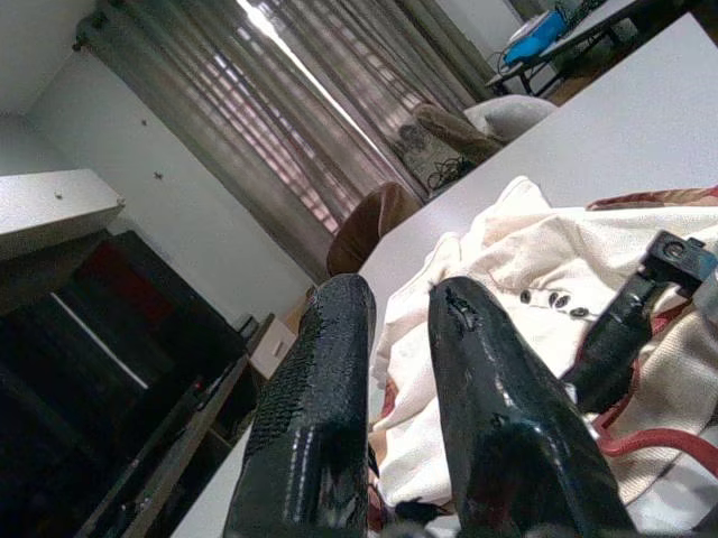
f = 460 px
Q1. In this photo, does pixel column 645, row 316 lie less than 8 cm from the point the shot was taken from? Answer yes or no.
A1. No.

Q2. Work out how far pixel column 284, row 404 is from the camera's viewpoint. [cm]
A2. 6.2 cm.

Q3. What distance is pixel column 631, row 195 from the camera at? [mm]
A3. 319 mm.

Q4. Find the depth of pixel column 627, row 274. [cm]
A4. 24.9 cm.

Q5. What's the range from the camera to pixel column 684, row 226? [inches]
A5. 9.3 in.

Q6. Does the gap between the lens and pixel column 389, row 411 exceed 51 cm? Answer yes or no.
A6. No.

